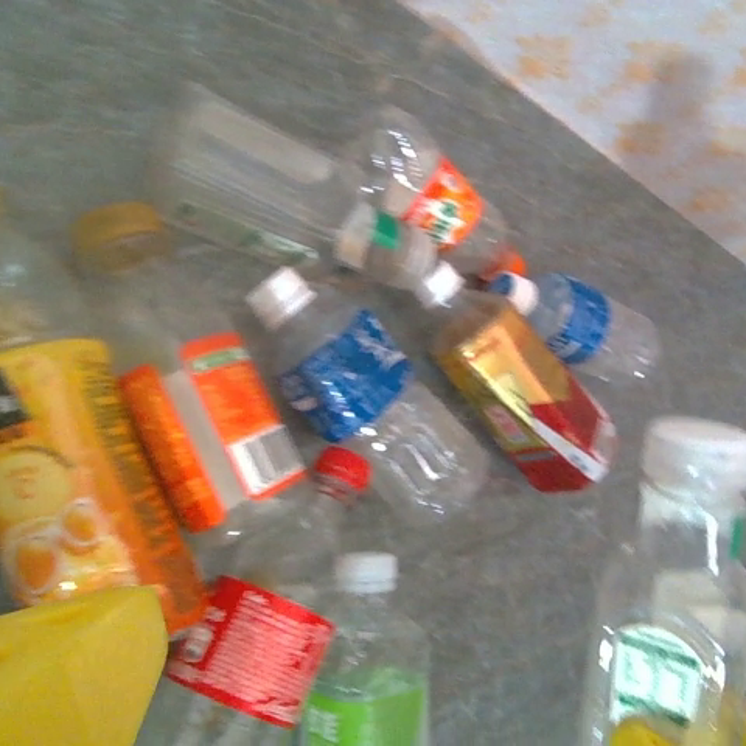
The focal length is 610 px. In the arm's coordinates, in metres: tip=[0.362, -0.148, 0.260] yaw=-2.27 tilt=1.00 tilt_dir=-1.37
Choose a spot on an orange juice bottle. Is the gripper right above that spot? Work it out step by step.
Orange juice bottle: at (78, 516)
Going straight down, the gripper lands at: (122, 570)
Gap right in the picture ≈ -0.017 m
Gap up in the picture ≈ 0.020 m
Picture right, in the arm's axes = (cos(yaw), sin(yaw)) = (cos(-2.27), sin(-2.27)) = (-0.644, -0.765)
Picture up, in the arm's axes = (-sin(yaw), cos(yaw)) = (0.765, -0.644)
Move = gap right × picture right + gap up × picture up = -0.017 × (-0.644, -0.765) + 0.020 × (0.765, -0.644) = (0.026, 0.000) m
New position = tip + move = (0.362, -0.148) + (0.026, 0.000) = (0.388, -0.148) m
Length of the move = √(0.026² + 0.000²) = 0.026 m
Lined up (within 0.02 m)? 0.026 ≥ 0.02, so no
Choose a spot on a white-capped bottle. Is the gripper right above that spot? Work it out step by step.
White-capped bottle: at (610, 342)
Going straight down, the gripper lands at: (122, 570)
Gap right in the picture ≈ 0.325 m
Gap up in the picture ≈ 0.159 m
Picture right, in the arm's axes = (cos(yaw), sin(yaw)) = (cos(-2.27), sin(-2.27)) = (-0.644, -0.765)
Picture up, in the arm's axes = (-sin(yaw), cos(yaw)) = (0.765, -0.644)
Move = gap right × picture right + gap up × picture up = 0.325 × (-0.644, -0.765) + 0.159 × (0.765, -0.644) = (-0.088, -0.351) m
New position = tip + move = (0.362, -0.148) + (-0.088, -0.351) = (0.274, -0.499) m
Length of the move = √((-0.088)² + (-0.351)²) = 0.362 m
Lined up (within 0.02 m)? 0.362 ≥ 0.02, so no
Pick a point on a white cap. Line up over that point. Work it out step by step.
White cap: at (361, 571)
Going straight down, the gripper lands at: (122, 570)
Gap right in the picture ≈ 0.118 m
Gap up in the picture ≈ -0.004 m
Picture right, in the arm's axes = (cos(yaw), sin(yaw)) = (cos(-2.27), sin(-2.27)) = (-0.644, -0.765)
Picture up, in the arm's axes = (-sin(yaw), cos(yaw)) = (0.765, -0.644)
Move = gap right × picture right + gap up × picture up = 0.118 × (-0.644, -0.765) + (-0.004) × (0.765, -0.644) = (-0.079, -0.088) m
New position = tip + move = (0.362, -0.148) + (-0.079, -0.088) = (0.283, -0.236) m
Length of the move = √((-0.079)² + (-0.088)²) = 0.118 m
Already lined up (within 0.02 m)? 0.118 ≥ 0.02, so no
